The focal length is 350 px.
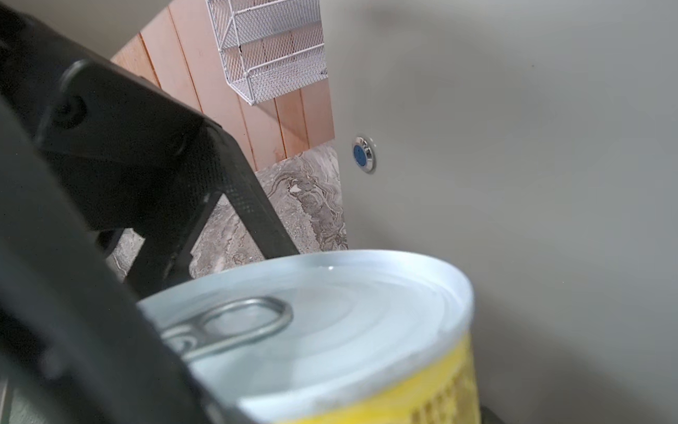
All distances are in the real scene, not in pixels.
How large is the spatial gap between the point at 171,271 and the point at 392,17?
0.163 meters

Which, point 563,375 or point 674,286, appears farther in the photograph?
point 563,375

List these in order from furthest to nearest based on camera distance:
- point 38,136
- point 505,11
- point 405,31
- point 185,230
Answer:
point 405,31
point 505,11
point 185,230
point 38,136

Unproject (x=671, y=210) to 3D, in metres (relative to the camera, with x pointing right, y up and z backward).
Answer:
(0.107, 0.000, -0.122)

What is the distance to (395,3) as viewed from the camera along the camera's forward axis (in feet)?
0.614

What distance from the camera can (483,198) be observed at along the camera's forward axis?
18.7 centimetres

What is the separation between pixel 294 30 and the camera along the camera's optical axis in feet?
1.826

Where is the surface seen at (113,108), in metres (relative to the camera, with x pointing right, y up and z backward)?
(-0.053, 0.023, -0.080)

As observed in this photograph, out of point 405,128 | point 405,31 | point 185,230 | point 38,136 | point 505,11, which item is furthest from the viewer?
point 405,128

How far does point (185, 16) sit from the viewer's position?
53.1 cm

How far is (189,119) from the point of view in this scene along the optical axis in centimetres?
10.9

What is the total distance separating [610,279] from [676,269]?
22 mm

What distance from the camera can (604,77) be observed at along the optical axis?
124 millimetres

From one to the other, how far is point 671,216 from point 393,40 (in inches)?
5.55

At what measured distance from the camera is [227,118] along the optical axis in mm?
631

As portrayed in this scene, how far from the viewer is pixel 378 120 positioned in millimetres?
238

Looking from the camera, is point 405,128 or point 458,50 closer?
point 458,50

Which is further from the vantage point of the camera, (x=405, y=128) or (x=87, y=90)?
(x=405, y=128)

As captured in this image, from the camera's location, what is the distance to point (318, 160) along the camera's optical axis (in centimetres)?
63.7

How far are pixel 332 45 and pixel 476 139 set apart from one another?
127 millimetres

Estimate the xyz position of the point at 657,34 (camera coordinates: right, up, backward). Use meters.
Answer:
(0.090, 0.047, -0.110)

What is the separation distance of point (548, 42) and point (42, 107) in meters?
0.154

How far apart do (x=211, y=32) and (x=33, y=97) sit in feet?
1.861
